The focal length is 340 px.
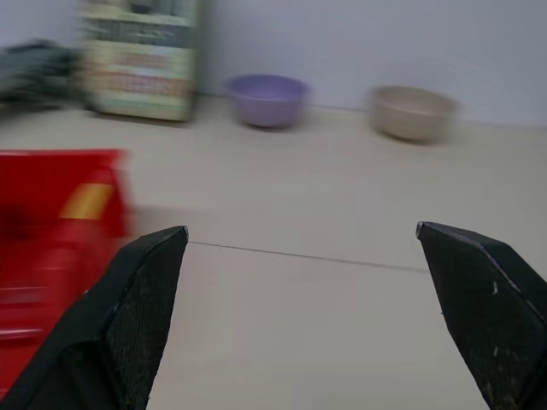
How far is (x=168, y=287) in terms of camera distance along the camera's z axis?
0.086 meters

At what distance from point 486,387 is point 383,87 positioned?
1.984 feet

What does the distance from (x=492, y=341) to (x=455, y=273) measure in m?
0.018

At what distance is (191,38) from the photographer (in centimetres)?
49.4

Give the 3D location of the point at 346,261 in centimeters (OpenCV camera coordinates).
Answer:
(7.1, 5.3, 31.1)

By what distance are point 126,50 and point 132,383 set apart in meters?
0.540

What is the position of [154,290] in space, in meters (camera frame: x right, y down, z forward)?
(-0.026, 0.019, 0.075)

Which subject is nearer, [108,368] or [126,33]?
[108,368]

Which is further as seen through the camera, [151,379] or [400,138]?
[400,138]

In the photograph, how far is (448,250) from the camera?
0.087 meters

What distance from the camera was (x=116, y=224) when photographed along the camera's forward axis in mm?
285

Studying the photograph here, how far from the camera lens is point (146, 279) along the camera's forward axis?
7.2 centimetres

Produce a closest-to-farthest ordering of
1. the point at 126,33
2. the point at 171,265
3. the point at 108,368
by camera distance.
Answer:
1. the point at 108,368
2. the point at 171,265
3. the point at 126,33

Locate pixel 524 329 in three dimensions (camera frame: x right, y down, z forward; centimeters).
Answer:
(4.7, 2.3, 6.1)

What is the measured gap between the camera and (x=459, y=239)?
8.2cm

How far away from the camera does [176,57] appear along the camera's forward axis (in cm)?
49.5

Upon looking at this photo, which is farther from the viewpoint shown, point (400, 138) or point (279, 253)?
point (400, 138)

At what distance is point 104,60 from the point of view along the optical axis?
19.83 inches

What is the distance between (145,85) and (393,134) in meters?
0.397

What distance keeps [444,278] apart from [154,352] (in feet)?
0.245

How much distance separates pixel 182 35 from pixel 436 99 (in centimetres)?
43.5

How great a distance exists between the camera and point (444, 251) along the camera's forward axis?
88mm

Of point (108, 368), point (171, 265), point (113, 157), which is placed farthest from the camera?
point (113, 157)
